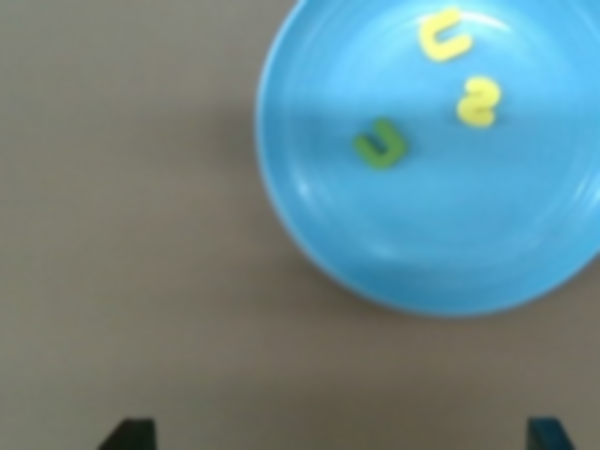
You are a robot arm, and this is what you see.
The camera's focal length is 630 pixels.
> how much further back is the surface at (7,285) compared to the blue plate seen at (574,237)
About 8.9 cm.
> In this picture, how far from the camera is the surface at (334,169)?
About 33.6 cm.
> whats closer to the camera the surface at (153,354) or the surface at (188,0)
The surface at (188,0).
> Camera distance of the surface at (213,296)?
About 38.4 cm.
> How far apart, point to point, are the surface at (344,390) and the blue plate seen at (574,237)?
About 16.7 cm.
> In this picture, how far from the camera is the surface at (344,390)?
About 39.0 cm.
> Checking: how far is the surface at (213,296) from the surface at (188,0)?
About 16.7 cm.
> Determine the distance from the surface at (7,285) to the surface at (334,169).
About 21.6 cm.
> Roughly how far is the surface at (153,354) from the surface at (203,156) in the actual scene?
About 13.2 cm.
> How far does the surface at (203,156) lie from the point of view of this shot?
About 35.7 cm.
